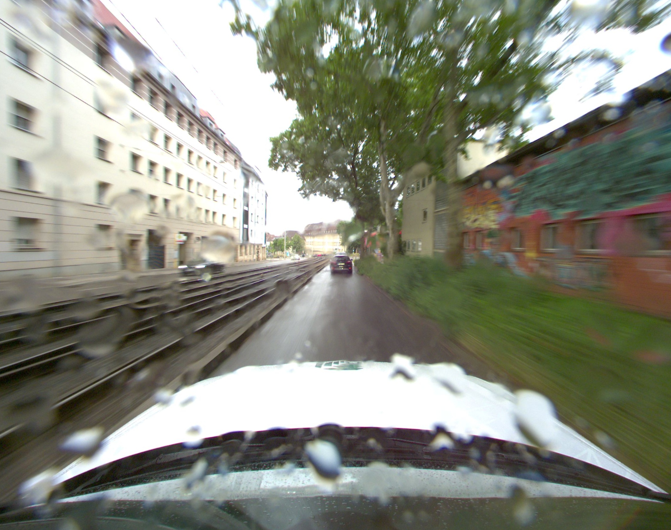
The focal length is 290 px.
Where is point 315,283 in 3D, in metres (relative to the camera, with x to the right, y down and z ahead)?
(-1.07, 0.95, 15.26)

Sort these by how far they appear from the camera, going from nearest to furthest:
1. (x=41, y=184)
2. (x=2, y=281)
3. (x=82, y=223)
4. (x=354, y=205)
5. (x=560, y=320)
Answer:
(x=560, y=320)
(x=2, y=281)
(x=41, y=184)
(x=82, y=223)
(x=354, y=205)

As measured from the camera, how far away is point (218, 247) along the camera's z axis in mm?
39290

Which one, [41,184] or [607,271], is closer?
[607,271]

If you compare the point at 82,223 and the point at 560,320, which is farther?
the point at 82,223

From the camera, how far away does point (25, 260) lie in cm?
1472

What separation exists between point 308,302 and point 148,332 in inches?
179

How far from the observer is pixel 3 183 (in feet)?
44.5

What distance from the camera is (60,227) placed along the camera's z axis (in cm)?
1652

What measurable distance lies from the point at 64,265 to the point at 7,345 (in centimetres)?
1630

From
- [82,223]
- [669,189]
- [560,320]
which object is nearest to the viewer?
[560,320]

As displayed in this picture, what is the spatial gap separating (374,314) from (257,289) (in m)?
7.53

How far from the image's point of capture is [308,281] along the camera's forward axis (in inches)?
648

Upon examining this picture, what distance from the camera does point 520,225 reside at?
1038cm

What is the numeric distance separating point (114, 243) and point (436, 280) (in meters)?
23.1

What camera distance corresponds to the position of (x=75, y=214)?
1738cm

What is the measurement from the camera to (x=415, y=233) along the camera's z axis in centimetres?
2921

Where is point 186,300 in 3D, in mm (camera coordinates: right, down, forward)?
(-4769, 1094, 9170)

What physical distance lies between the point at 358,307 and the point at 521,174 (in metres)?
7.78

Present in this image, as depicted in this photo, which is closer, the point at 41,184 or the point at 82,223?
the point at 41,184

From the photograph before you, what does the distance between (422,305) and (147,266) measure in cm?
2598

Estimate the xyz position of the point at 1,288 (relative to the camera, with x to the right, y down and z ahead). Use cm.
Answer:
(-1439, 97, 1233)

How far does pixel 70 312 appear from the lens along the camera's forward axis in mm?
7478
